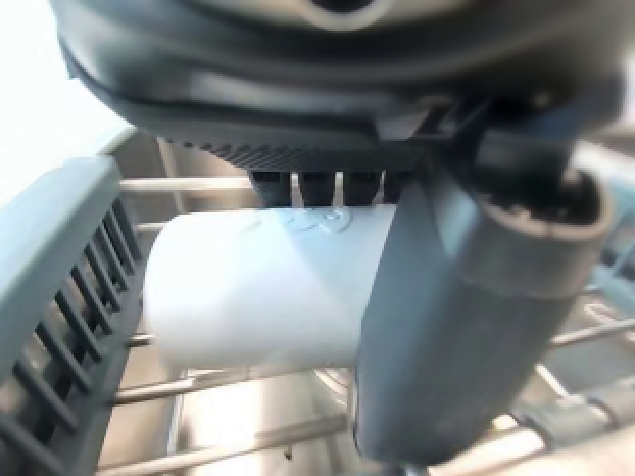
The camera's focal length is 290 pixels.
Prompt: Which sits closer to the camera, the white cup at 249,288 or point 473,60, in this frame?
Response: Of the white cup at 249,288 and point 473,60, the one in front from the camera's view is point 473,60.

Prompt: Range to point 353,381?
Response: Point 353,381 lies at roughly 8.6cm from the camera.

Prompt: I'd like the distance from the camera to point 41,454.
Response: From where the picture was taken, point 41,454 is about 8.8cm away.

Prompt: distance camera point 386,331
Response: In camera coordinates, point 386,331 has a depth of 6.5cm.

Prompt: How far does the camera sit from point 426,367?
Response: Looking through the camera, point 426,367 is about 5.8cm away.

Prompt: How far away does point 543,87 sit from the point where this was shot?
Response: Point 543,87 has a depth from the camera of 4.3cm.

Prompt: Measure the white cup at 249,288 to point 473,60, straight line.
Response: The distance of the white cup at 249,288 from point 473,60 is about 7.1cm.

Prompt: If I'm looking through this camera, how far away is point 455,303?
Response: Measured from the camera, point 455,303 is 5.0cm away.

